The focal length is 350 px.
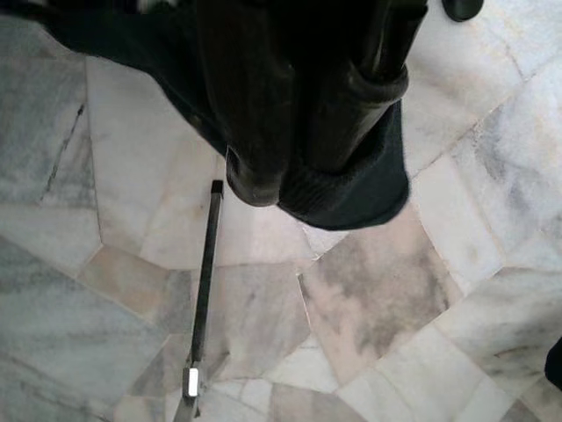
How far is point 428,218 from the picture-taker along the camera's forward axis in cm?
70.6

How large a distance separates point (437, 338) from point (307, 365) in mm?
302

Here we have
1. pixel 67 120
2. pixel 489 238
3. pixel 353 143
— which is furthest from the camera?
pixel 489 238

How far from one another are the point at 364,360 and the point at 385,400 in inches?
5.13

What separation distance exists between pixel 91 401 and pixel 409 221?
832 millimetres

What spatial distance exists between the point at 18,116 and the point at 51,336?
46.4 centimetres

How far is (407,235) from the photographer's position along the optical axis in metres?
0.716

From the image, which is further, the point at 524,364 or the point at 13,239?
the point at 524,364

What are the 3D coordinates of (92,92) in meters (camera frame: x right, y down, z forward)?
(-0.329, -0.212, 0.612)

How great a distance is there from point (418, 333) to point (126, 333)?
64.6 cm

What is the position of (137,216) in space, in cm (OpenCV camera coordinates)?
(-27.8, 0.4, 68.0)

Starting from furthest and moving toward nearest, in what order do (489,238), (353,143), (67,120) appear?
1. (489,238)
2. (67,120)
3. (353,143)

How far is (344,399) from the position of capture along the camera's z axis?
837 millimetres

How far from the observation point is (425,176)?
68.0 cm

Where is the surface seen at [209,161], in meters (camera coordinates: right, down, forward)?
(-0.133, -0.099, 0.658)

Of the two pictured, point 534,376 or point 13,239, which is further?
point 534,376

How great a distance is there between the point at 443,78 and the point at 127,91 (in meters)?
0.560

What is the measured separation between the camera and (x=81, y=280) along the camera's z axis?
28.28 inches

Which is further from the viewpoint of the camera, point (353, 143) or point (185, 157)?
point (185, 157)

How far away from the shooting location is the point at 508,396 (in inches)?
33.39

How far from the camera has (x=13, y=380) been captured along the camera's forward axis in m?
0.804

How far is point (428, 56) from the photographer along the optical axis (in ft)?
2.022

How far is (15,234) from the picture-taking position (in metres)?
0.686
